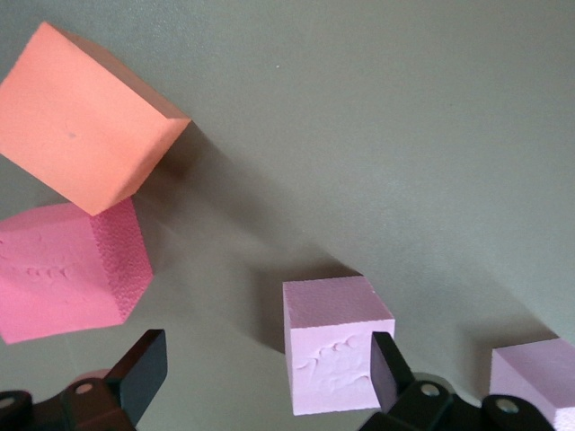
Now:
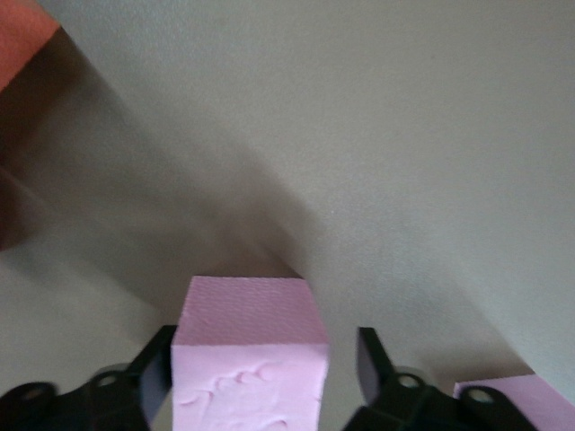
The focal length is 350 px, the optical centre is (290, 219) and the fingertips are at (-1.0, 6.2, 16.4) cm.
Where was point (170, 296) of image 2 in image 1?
[268, 300]
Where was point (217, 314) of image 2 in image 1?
[311, 307]
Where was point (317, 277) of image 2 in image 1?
[376, 275]
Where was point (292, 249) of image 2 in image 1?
[355, 255]
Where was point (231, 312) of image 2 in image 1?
[320, 305]
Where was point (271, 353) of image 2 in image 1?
[355, 328]
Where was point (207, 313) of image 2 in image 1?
[304, 307]
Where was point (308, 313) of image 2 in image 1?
[376, 301]
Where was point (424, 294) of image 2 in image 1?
[460, 280]
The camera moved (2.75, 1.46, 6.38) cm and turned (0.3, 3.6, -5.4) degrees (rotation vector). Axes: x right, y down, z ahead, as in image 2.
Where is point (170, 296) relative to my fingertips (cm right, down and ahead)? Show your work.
Same point in image 1: (268, 300)
Lens distortion: small
With the camera's turn undone = (268, 300) rotated by (-0.3, -3.6, 5.4) degrees = (238, 299)
Shift in x = 238 - 170 = 68 px
Pixels from centre = 238 - 290 = -52 px
Depth = (focal length * move right - pixels from centre * move ahead) / shift = (350 * 2.75 - (-52) * 6.38) / 68 = (962.5 - (-331.76)) / 68 = 1294.26 / 68 = 19.0 cm
Right of the camera = (x - centre x) * depth / focal length = (170 - 290) * 19.0 / 350 = -6.5 cm
Down from the camera = (y - centre y) * depth / focal length = (296 - 219) * 19.0 / 350 = 4.2 cm
From the fingertips = (right, down, depth) - fingertips = (-6.5, 4.2, 19.0) - (-1.0, 6.2, 16.4) = (-5.5, -2.0, 2.6) cm
Is that point where the fingertips would close? no
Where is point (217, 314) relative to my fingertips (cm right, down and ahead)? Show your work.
Same point in image 1: (311, 307)
Lens distortion: small
With the camera's turn undone = (311, 307) rotated by (-0.3, -3.6, 5.4) degrees = (281, 309)
Shift in x = 281 - 217 = 64 px
Pixels from centre = 281 - 290 = -9 px
Depth = (focal length * move right - pixels from centre * move ahead) / shift = (350 * 2.75 - (-9) * 6.38) / 64 = (962.5 - (-57.42)) / 64 = 1019.92 / 64 = 15.9 cm
Right of the camera = (x - centre x) * depth / focal length = (217 - 290) * 15.9 / 350 = -3.3 cm
Down from the camera = (y - centre y) * depth / focal length = (314 - 219) * 15.9 / 350 = 4.3 cm
From the fingertips = (right, down, depth) - fingertips = (-3.3, 4.3, 15.9) - (-1.0, 6.2, 16.4) = (-2.3, -1.9, -0.5) cm
Is that point where the fingertips would close? no
